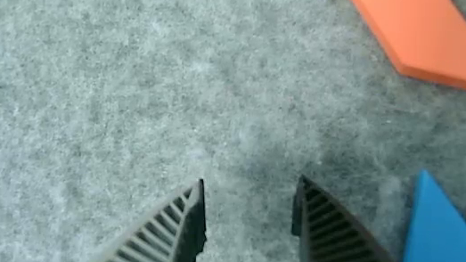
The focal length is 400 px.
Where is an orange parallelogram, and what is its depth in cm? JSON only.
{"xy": [430, 45], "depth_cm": 13.4}
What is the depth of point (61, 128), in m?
0.17
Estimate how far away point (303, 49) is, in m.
0.15
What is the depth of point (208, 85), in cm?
16.1
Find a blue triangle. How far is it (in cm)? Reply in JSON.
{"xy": [445, 254], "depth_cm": 12.6}
